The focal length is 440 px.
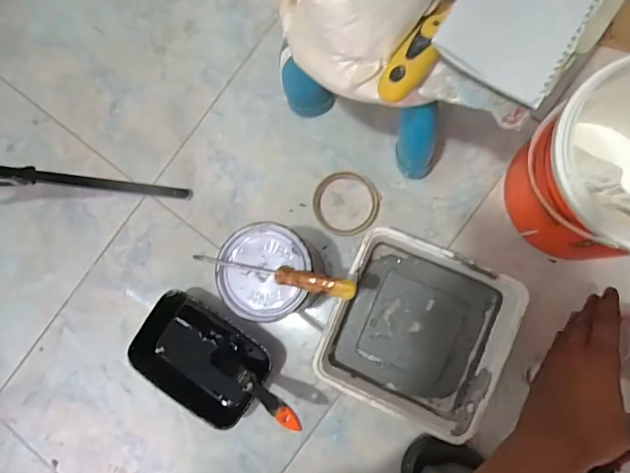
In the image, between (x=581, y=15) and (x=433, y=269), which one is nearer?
(x=581, y=15)

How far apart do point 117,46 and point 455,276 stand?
0.60 m

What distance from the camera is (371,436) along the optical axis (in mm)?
565

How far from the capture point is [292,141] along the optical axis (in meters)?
0.62

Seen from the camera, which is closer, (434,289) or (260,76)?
(434,289)

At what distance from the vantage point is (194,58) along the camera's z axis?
652 millimetres

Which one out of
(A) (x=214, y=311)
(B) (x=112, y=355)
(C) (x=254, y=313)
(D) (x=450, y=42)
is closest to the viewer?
(D) (x=450, y=42)

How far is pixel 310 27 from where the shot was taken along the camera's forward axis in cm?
39.8

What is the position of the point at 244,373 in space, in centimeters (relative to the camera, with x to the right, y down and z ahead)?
(-9.0, 17.4, 54.9)

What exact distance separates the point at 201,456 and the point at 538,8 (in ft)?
2.09

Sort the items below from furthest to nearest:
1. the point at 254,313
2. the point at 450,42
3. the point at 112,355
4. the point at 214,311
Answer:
the point at 112,355 > the point at 214,311 > the point at 254,313 > the point at 450,42

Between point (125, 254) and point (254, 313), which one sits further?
point (125, 254)

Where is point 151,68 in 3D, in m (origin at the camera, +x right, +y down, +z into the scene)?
(-0.245, -0.253, 0.655)

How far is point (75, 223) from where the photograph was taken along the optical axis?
2.130 feet

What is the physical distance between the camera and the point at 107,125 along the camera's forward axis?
65.6cm

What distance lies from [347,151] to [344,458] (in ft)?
1.34

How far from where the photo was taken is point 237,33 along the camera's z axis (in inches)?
25.39

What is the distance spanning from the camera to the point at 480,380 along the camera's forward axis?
0.52m

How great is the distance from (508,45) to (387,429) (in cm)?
45.6

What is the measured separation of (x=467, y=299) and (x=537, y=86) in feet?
0.96

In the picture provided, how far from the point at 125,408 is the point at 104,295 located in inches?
6.42

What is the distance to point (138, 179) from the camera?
2.102 ft

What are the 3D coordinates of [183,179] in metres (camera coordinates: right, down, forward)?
(-0.191, -0.083, 0.630)
